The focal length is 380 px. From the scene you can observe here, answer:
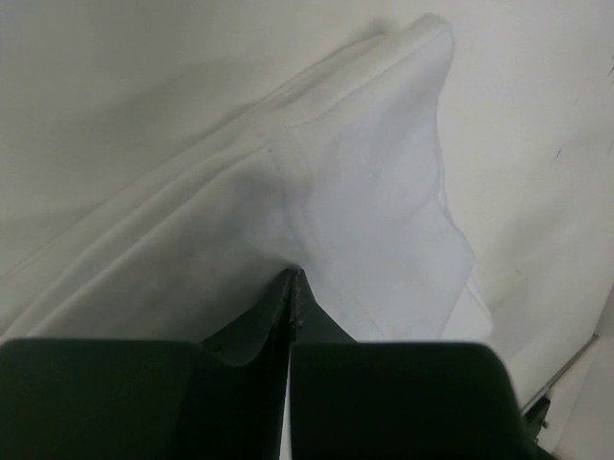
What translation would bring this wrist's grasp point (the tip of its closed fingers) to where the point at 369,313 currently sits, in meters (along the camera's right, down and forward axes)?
(0.039, 0.025, 0.048)

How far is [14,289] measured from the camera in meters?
0.099

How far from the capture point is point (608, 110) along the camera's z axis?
31.7 centimetres

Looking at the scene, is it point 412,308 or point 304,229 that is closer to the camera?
point 304,229

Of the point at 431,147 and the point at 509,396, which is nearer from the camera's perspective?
the point at 509,396

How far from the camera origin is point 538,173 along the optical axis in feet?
0.893

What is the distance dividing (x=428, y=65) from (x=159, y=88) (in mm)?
111

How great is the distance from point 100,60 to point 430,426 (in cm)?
10.7

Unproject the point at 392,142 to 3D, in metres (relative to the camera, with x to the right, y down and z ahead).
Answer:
(0.037, -0.040, 0.164)

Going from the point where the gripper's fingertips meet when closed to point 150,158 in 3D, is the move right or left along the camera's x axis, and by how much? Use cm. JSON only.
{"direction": "left", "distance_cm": 3.9}

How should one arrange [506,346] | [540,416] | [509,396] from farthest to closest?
[540,416]
[506,346]
[509,396]

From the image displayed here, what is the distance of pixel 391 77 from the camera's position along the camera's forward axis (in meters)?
0.146

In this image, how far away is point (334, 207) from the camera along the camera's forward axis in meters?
0.156

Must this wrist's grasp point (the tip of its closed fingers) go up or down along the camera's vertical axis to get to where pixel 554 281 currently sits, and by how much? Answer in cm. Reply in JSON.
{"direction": "down", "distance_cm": 3.2}

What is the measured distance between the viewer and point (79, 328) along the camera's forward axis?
109 mm

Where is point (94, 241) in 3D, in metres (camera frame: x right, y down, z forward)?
(-0.060, 0.002, 0.106)

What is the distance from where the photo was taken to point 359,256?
0.581 ft

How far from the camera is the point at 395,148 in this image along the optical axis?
0.167 m

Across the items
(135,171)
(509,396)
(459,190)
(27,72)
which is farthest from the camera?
(459,190)

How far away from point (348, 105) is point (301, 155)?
0.027m

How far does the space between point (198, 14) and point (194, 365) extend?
0.102 metres

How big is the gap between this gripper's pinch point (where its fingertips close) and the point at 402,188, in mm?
71

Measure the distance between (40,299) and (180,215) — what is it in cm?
4.4

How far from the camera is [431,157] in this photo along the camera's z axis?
0.185 metres

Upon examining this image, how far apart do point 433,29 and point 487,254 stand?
16.6 centimetres

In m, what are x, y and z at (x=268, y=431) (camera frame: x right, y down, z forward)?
(-0.007, 0.034, 0.064)
